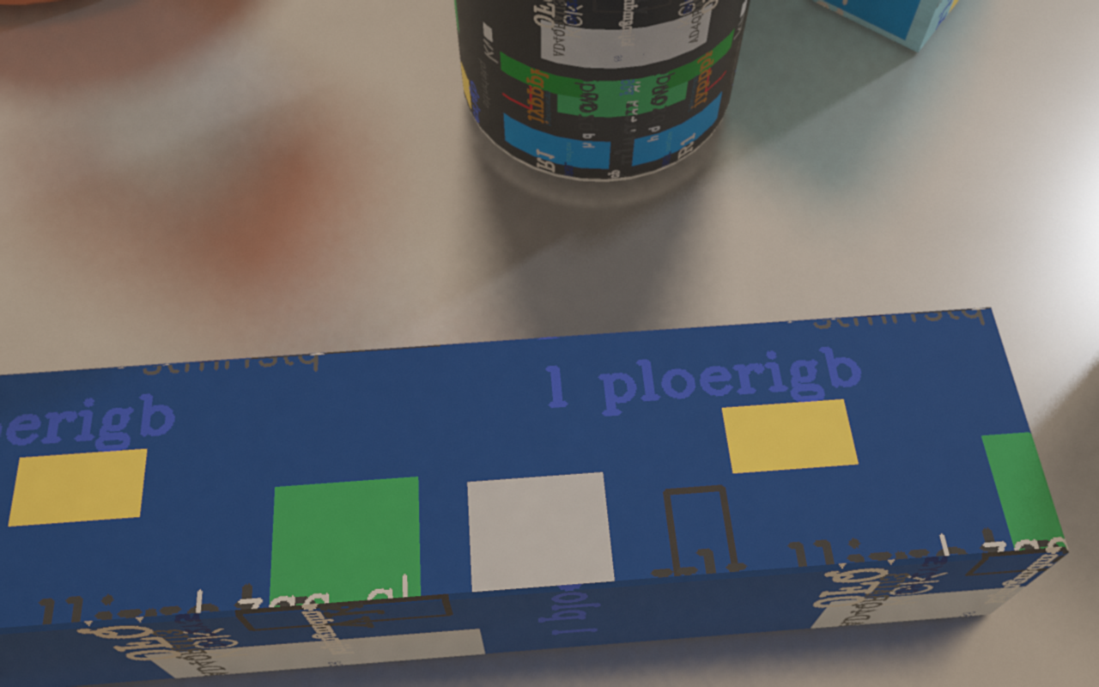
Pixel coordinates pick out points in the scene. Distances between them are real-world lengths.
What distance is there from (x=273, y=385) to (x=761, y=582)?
0.089 metres

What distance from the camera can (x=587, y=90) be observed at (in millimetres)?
227

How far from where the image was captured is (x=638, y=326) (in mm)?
239

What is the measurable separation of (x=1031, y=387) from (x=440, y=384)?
0.128 metres

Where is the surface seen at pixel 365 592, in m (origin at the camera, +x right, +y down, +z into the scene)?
(-0.029, 0.039, 0.172)

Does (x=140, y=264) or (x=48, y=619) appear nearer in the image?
(x=48, y=619)

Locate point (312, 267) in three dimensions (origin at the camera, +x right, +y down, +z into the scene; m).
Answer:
(-0.053, -0.017, 0.247)

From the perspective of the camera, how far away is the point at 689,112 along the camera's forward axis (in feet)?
0.795

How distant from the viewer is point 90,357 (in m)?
0.236

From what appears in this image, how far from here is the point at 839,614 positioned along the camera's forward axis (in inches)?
7.84

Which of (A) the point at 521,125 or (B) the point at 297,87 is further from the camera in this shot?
(B) the point at 297,87

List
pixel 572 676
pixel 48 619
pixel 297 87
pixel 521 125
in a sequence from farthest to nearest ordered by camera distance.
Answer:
pixel 297 87 → pixel 521 125 → pixel 572 676 → pixel 48 619

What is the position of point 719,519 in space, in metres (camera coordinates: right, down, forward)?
(0.027, 0.028, 0.178)

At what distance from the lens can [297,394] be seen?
0.621 ft

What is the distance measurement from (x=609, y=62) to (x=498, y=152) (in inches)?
2.00

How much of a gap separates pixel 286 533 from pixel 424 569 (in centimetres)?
2.3

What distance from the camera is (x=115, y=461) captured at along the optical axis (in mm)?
183

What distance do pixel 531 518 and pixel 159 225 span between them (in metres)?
0.127

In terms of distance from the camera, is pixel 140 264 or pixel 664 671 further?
pixel 140 264

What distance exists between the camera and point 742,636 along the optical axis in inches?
8.14

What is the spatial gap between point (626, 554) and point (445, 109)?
13.6cm

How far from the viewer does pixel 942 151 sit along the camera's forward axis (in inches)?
10.34

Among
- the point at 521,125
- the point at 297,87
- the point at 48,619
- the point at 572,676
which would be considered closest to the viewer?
the point at 48,619
